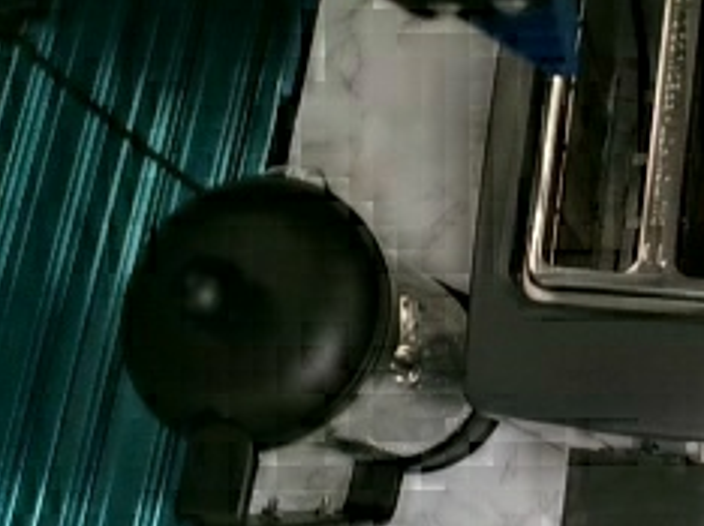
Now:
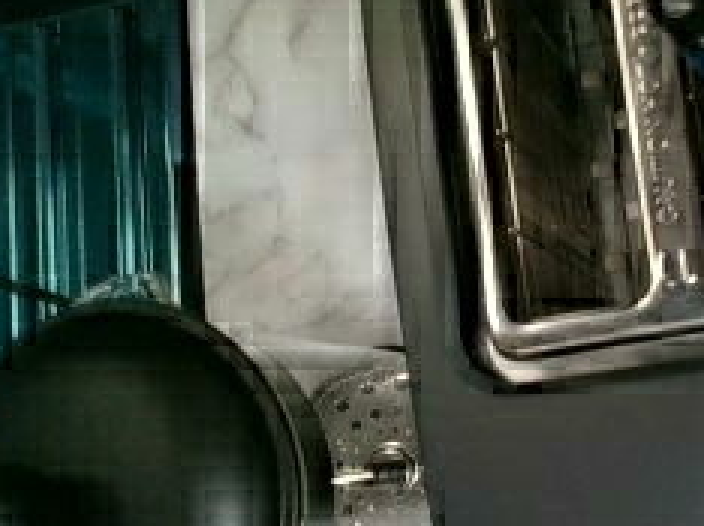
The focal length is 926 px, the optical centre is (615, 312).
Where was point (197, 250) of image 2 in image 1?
[282, 168]
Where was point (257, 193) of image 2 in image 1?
[343, 136]
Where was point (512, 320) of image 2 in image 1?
[543, 262]
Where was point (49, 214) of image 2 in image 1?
[167, 110]
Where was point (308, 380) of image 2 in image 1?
[395, 268]
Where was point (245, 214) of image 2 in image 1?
[329, 149]
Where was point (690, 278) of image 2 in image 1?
[661, 262]
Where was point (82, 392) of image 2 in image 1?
[263, 232]
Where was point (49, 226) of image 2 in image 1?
[166, 118]
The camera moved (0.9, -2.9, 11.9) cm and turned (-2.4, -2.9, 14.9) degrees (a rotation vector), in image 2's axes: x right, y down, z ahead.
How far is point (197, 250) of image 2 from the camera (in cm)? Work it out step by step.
Same point in image 1: (282, 168)
Lens distortion: small
Corrected for the turn = (282, 168) rotated by (2.4, 2.9, -14.9) degrees = (302, 215)
Disparity in x = 302 − 197 = 105 px
Pixels from centre = 302 − 615 = -313 px
Depth = (focal length × move right − pixels from centre × move ahead) ÷ disparity = (926 × 0.9 − (-313) × 11.9) ÷ 105 = (833.4 − (-3724.7)) ÷ 105 = 4558.1 ÷ 105 = 43.4 cm
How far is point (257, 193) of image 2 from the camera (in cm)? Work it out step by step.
Same point in image 1: (343, 136)
Lens distortion: small
Corrected for the turn = (343, 136) rotated by (2.4, 2.9, -14.9) degrees = (350, 168)
Disparity in x = 350 − 257 = 93 px
Pixels from centre = 350 − 615 = -265 px
Depth = (focal length × move right − pixels from centre × move ahead) ÷ disparity = (926 × 0.9 − (-265) × 11.9) ÷ 93 = (833.4 − (-3153.5)) ÷ 93 = 3986.9 ÷ 93 = 42.9 cm
